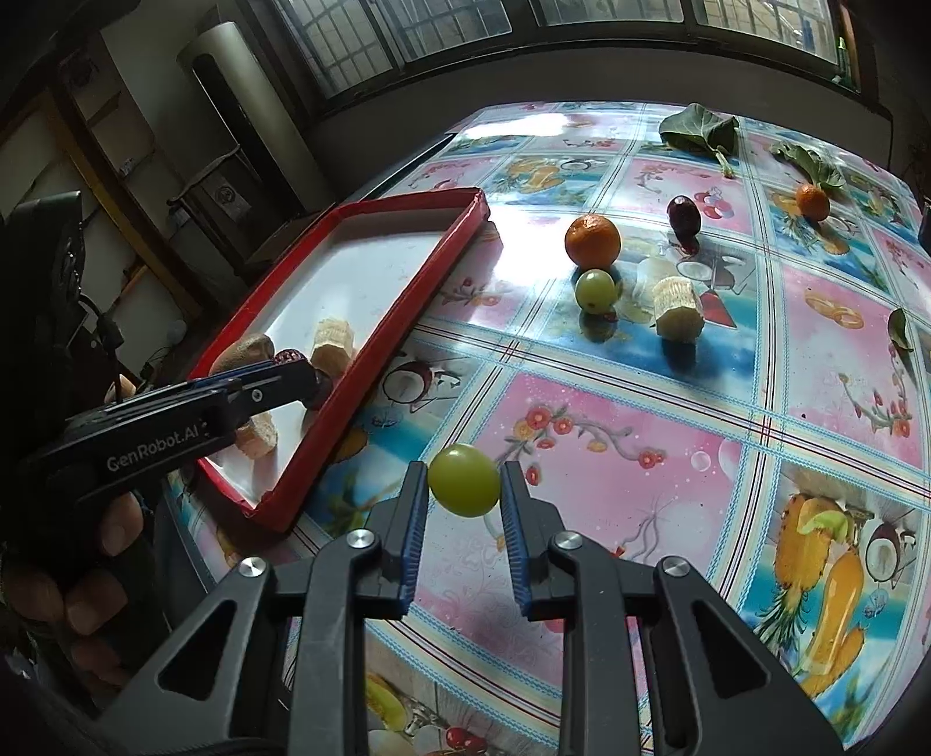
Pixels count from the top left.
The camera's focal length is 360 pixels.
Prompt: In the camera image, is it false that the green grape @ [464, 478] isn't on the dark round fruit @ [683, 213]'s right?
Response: no

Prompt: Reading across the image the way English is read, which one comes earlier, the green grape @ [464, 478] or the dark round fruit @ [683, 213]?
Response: the green grape

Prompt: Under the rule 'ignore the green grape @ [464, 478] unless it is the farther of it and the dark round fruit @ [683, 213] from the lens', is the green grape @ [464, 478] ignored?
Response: yes

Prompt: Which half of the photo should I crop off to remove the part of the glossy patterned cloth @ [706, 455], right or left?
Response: right

